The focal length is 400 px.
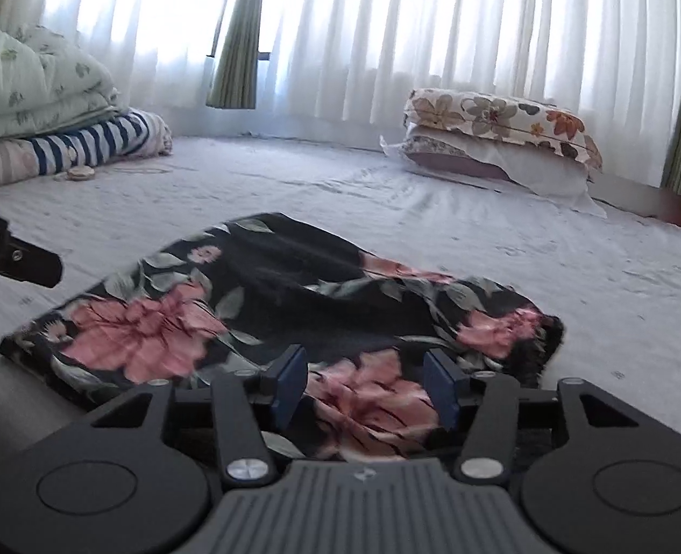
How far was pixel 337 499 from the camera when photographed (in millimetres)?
51

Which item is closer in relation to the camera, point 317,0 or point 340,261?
point 340,261

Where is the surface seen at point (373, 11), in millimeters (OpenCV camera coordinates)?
(137, -1232, 1566)

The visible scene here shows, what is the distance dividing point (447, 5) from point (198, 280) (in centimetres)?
180.2

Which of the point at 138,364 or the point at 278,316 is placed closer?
the point at 138,364

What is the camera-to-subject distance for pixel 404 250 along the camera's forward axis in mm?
479

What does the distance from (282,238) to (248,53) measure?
1.72 meters

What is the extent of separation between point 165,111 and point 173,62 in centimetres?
22.4

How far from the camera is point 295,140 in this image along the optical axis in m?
1.87

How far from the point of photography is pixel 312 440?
166 millimetres

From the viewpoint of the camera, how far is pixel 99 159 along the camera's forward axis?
817 mm

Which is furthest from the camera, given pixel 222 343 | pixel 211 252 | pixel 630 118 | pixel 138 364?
pixel 630 118

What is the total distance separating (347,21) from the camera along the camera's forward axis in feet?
5.29

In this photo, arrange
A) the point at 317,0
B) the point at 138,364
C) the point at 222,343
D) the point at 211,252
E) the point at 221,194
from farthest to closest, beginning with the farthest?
the point at 317,0, the point at 221,194, the point at 211,252, the point at 222,343, the point at 138,364

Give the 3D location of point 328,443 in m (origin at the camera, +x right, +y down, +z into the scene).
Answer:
(-0.006, 0.074, 0.167)

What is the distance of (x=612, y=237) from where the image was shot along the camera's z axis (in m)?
0.79

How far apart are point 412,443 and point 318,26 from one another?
1.96 m

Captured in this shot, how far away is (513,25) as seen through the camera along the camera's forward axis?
1.40 m

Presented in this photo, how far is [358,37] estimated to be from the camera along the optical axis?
1627mm

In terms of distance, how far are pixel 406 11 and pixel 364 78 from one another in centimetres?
38.7

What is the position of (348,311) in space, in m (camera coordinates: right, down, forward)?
(0.006, 0.024, 0.275)

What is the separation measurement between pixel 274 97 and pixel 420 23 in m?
0.79

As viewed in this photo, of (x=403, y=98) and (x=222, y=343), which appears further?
(x=403, y=98)
